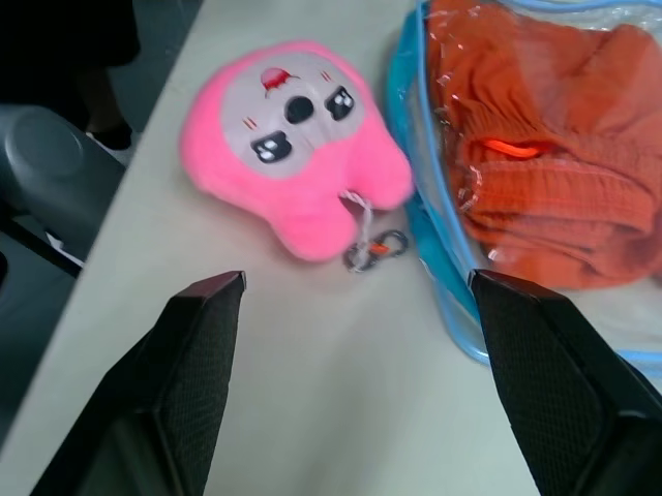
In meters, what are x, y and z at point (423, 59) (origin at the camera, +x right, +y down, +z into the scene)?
(0.054, -0.104, 0.224)

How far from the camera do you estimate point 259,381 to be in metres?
0.160

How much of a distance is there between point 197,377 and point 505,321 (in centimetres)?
6.2

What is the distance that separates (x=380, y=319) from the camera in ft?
0.590

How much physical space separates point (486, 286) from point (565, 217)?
116mm

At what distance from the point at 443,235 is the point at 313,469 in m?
0.110

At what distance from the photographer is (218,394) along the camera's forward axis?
0.081m

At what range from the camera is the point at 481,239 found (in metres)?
0.191

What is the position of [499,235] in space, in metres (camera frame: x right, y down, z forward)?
(0.081, -0.006, 0.190)

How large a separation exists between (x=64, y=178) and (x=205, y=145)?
0.301 meters

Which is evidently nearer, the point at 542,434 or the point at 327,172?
the point at 542,434

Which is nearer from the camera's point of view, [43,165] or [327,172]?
[327,172]

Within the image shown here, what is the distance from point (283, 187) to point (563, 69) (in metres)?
0.174

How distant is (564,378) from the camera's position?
0.214ft

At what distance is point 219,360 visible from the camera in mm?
82

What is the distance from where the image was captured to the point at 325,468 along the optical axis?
148 mm

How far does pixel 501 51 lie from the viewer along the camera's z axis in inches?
8.71

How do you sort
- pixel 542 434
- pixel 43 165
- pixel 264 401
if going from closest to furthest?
pixel 542 434 < pixel 264 401 < pixel 43 165

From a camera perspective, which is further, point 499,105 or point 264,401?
point 499,105

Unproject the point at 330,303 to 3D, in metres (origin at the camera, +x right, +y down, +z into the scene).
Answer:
(0.002, 0.025, 0.181)

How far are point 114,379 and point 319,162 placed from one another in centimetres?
13.0

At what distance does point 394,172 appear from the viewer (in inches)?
7.36

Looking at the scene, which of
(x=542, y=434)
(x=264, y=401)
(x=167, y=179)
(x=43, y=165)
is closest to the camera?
(x=542, y=434)
